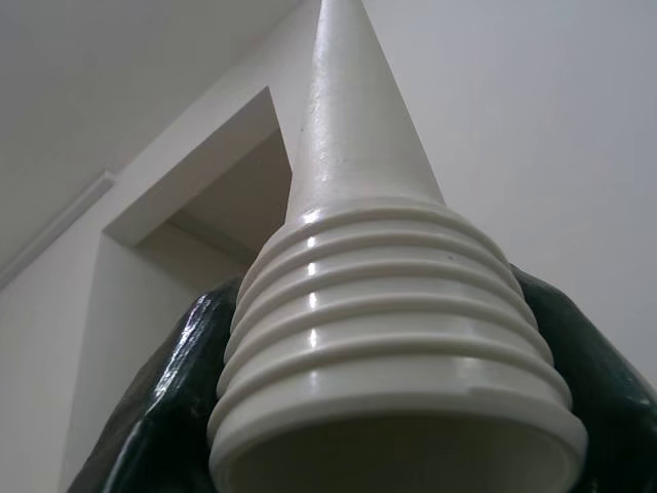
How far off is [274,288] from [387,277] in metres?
0.016

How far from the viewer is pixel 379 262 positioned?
0.183 ft

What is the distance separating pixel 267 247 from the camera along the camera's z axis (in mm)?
65

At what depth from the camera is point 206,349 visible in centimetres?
6.3

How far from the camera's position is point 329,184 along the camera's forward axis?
2.78 inches

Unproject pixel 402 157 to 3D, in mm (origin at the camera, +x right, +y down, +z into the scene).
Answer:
(14, -15, 77)

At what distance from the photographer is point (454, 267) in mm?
57

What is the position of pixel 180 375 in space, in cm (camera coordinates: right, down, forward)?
(-2.1, 1.9, 5.9)

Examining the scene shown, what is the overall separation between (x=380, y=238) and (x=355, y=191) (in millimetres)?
14

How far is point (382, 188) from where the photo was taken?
6.9cm

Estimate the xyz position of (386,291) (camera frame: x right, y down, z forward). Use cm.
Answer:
(0.8, 0.7, 5.5)

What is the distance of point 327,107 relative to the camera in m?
0.088

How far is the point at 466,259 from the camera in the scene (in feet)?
0.198

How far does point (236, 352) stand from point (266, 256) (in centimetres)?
1.5

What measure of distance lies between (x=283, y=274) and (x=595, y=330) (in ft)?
0.163

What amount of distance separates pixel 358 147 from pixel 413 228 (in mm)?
23

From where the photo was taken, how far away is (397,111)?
0.090m

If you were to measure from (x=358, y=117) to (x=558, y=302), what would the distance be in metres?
0.049
